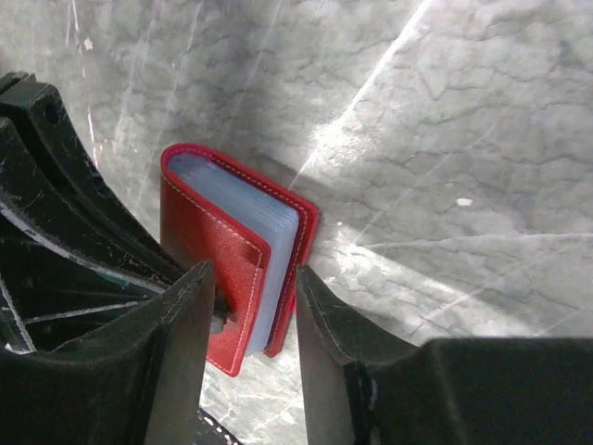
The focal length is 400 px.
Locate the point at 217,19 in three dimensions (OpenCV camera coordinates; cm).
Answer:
(-3.1, -8.0, 15.5)

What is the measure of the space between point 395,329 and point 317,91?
0.10 m

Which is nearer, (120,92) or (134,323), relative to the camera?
(134,323)

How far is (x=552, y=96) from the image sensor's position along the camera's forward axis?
0.354 ft

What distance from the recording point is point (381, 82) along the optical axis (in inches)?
5.14

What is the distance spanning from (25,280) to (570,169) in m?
0.18

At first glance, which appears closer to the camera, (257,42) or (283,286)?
(257,42)

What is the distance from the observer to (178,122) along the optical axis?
193 millimetres

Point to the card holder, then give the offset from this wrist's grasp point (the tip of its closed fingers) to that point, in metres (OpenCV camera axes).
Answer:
(203, 223), offset (-0.024, -0.017, 0.022)

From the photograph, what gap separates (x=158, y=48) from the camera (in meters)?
0.18

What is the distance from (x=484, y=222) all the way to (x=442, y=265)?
23 millimetres

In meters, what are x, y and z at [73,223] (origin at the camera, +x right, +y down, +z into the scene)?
(-0.079, 0.000, 0.137)

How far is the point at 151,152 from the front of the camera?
21.5 cm

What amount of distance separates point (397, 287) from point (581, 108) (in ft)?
0.28

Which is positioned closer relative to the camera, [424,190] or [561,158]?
[561,158]

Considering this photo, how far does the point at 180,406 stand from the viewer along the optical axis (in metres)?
0.09

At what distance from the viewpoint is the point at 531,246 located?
127 millimetres

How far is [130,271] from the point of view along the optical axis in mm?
150

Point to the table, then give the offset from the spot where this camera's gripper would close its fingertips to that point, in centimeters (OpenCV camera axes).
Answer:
(472, 139), offset (6.8, -4.3, -2.5)
